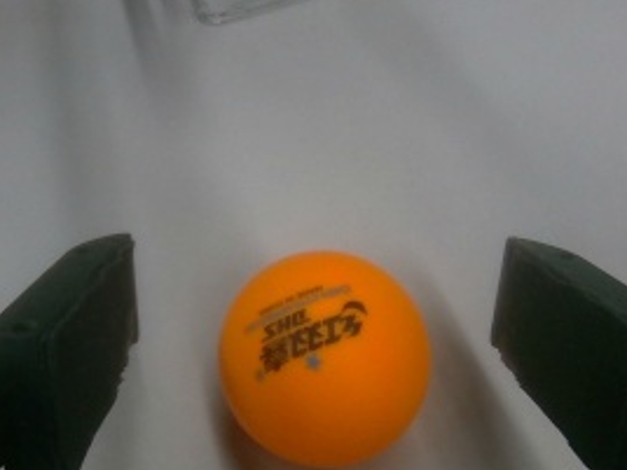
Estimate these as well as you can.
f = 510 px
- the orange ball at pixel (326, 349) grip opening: 4cm
